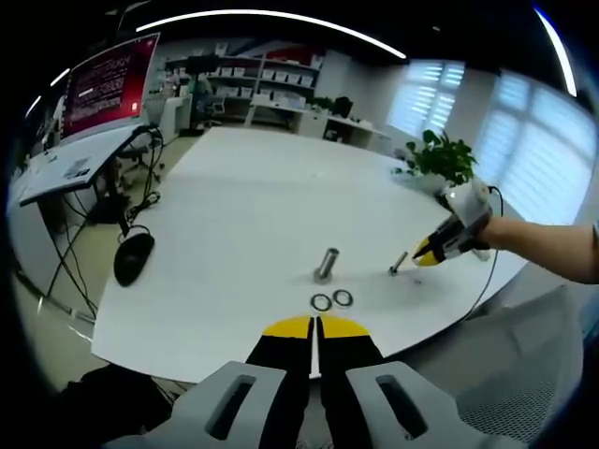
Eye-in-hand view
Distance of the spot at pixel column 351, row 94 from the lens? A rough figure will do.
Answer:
~447cm
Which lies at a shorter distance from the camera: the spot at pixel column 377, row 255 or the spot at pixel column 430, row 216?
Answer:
the spot at pixel column 377, row 255
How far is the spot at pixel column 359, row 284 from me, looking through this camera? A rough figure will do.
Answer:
~35cm
